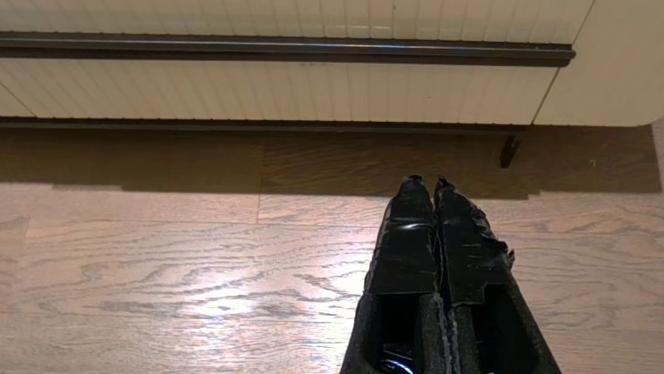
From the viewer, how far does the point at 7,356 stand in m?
0.714

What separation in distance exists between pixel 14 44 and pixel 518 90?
0.496 m

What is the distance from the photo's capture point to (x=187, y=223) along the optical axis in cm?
76.2

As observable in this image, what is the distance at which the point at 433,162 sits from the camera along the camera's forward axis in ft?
2.530

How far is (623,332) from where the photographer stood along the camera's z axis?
26.27 inches

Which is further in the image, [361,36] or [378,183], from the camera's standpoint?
[378,183]

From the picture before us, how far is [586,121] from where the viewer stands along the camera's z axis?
0.643 meters

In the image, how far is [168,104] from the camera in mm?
669

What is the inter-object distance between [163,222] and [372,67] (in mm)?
368

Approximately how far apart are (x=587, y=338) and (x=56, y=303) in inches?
26.69

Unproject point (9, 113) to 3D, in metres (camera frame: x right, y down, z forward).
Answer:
(-0.383, -0.086, 0.709)

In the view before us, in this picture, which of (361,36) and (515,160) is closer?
(361,36)

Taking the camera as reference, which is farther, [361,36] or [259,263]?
[259,263]

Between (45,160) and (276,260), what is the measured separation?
363 millimetres

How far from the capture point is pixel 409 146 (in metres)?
0.781

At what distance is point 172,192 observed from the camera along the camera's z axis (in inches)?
30.78

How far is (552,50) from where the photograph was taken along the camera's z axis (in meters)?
0.515

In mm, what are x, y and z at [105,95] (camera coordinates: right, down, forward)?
(-250, -101, 657)

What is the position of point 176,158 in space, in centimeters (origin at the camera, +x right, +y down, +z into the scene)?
(-21.2, -3.8, 80.1)

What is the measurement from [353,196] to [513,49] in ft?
1.017

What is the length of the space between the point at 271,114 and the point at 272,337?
10.68 inches
